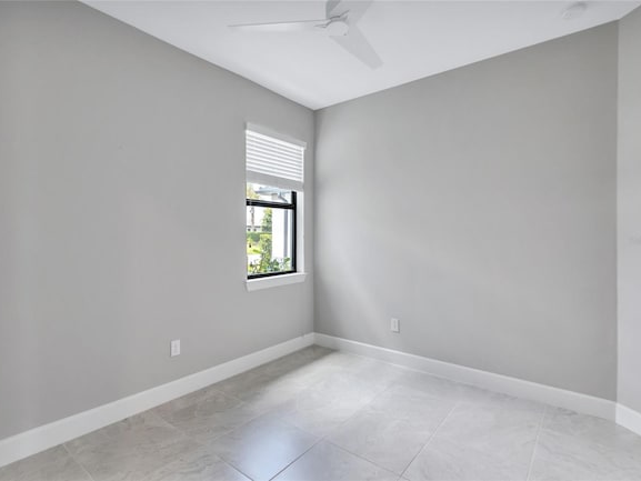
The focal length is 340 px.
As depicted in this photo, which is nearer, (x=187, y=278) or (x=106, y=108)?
(x=106, y=108)

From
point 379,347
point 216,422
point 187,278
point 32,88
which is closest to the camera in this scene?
point 32,88

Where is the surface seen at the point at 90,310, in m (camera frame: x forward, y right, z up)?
(2.09, -1.44, -0.44)

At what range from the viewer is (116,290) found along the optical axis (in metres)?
2.21

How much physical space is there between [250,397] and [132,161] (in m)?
1.90

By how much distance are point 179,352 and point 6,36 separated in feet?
7.18

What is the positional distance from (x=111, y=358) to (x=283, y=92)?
2.71m

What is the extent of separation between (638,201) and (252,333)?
9.91 ft

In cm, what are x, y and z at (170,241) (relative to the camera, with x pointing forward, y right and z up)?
(250, -112, -1)

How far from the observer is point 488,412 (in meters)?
2.37

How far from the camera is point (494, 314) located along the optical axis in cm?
274

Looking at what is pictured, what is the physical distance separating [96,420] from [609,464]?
2958mm

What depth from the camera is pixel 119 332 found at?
2.23m

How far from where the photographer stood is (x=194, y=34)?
2.38 metres

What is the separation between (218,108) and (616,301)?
3245 mm

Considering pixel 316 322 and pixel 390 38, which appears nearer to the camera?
pixel 390 38

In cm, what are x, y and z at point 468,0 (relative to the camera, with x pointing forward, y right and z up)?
(207, 89, 145)

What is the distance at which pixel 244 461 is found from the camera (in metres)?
1.84

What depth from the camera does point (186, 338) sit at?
2.62 meters

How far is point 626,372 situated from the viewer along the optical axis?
2.23 m

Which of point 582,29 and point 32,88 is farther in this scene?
point 582,29

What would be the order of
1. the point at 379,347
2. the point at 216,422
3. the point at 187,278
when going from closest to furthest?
the point at 216,422, the point at 187,278, the point at 379,347

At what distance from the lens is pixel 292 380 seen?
2.87 m
